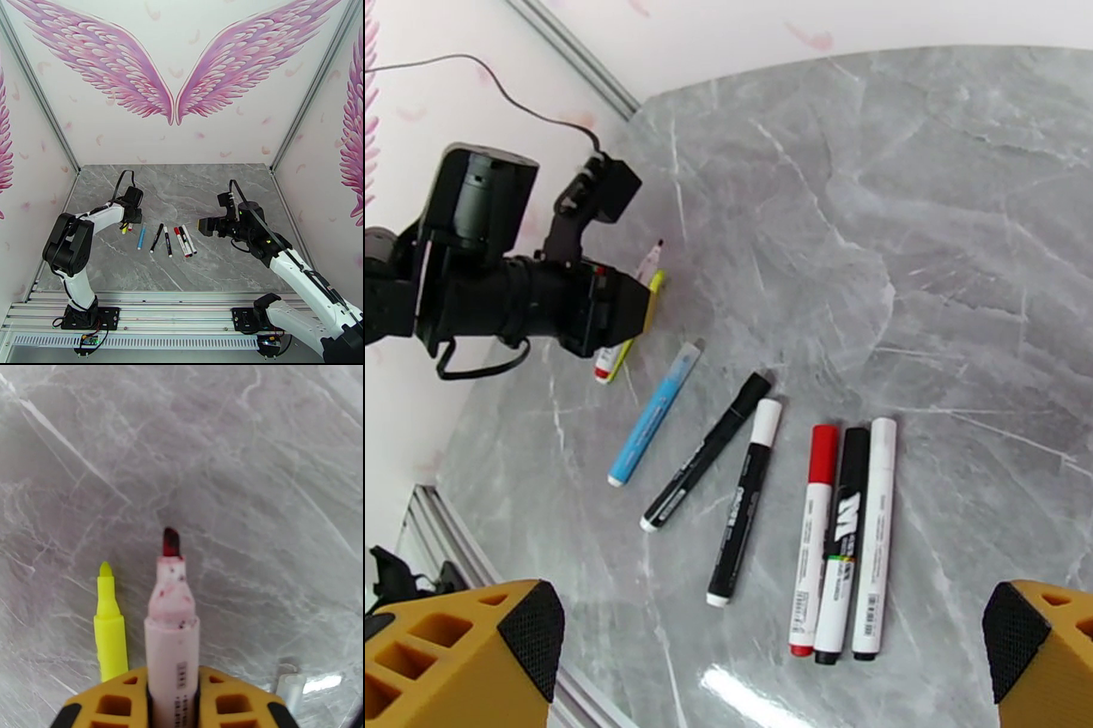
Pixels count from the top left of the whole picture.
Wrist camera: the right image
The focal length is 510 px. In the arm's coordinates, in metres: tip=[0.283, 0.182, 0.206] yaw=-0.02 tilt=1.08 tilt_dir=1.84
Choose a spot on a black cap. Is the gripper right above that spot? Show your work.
Black cap: pixel (856, 446)
Going straight down, the gripper lands at: (949, 615)
Error right in the image ≈ -0.044 m
Error up in the image ≈ 0.108 m
Image right, in the arm's axes = (cos(yaw), sin(yaw)) = (cos(-0.02), sin(-0.02)) = (1.000, -0.020)
Image up, in the arm's axes = (-sin(yaw), cos(yaw)) = (0.020, 1.000)
Move = error right × image right + error up × image up = -0.044 × (1.000, -0.020) + 0.108 × (0.020, 1.000) = (-0.042, 0.109) m
New position = tip + move = (0.283, 0.182) + (-0.042, 0.109) = (0.241, 0.291) m
Length of the move = √((-0.042)² + 0.109²) = 0.117 m
Lined up (within 0.02 m)? 0.117 ≥ 0.02, so no
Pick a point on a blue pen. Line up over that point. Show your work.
Blue pen: pixel (655, 413)
Going straight down, the gripper lands at: (949, 615)
Error right in the image ≈ -0.211 m
Error up in the image ≈ 0.170 m
Image right, in the arm's axes = (cos(yaw), sin(yaw)) = (cos(-0.02), sin(-0.02)) = (1.000, -0.020)
Image up, in the arm's axes = (-sin(yaw), cos(yaw)) = (0.020, 1.000)
Move = error right × image right + error up × image up = -0.211 × (1.000, -0.020) + 0.170 × (0.020, 1.000) = (-0.208, 0.174) m
New position = tip + move = (0.283, 0.182) + (-0.208, 0.174) = (0.075, 0.356) m
Length of the move = √((-0.208)² + 0.174²) = 0.271 m
Lined up already (within 0.02 m)? 0.271 ≥ 0.02, so no
